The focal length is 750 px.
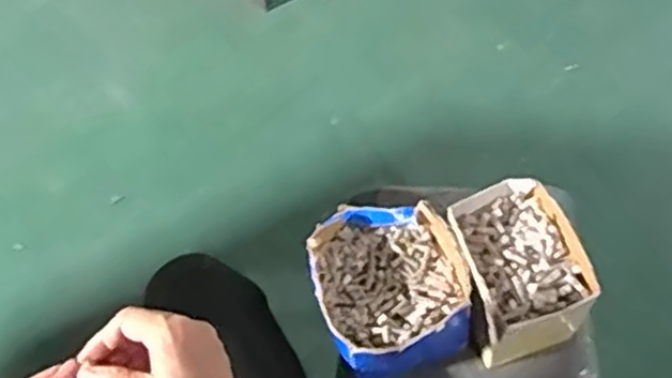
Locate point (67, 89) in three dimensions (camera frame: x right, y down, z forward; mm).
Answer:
(-518, -199, 1553)

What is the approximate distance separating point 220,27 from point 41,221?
0.520 metres

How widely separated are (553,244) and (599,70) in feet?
2.783

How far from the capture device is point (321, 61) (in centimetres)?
151.8

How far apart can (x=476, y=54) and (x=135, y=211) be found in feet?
2.363

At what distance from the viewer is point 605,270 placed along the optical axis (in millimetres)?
1272

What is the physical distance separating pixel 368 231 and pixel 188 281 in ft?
0.624

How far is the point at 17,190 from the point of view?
144.5 cm

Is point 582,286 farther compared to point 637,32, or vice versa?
point 637,32

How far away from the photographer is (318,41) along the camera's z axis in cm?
154.9

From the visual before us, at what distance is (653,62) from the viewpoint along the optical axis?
1464 millimetres

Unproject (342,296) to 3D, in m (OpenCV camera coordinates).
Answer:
(0.010, 0.106, 0.762)

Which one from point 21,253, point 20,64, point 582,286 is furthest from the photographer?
point 20,64

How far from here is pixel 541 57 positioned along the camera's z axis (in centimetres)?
149.3

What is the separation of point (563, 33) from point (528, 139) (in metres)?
0.294

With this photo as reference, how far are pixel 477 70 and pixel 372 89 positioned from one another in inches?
8.52

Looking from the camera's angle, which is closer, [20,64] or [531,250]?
[531,250]

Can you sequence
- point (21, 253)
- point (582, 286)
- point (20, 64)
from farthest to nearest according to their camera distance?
1. point (20, 64)
2. point (21, 253)
3. point (582, 286)

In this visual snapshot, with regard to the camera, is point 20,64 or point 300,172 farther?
point 20,64

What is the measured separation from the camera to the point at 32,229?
1.400m

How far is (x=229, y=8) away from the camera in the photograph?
1622 millimetres

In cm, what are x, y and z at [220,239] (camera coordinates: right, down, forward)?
(-19.3, 8.6, 135.8)

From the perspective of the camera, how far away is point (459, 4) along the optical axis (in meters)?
1.581
